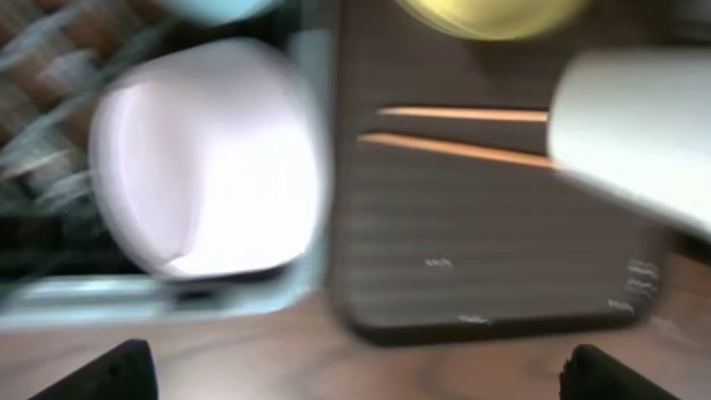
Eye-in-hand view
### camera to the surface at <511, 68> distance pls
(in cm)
About 39.8 cm.

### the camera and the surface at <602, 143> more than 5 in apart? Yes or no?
Yes.

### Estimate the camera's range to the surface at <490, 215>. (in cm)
Maybe 40.0 cm.

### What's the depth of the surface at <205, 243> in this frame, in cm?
Around 22.5 cm.

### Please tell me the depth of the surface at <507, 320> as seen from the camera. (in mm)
Somewhere near 410 mm.

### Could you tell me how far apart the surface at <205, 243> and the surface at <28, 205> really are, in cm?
Looks like 13.7 cm.

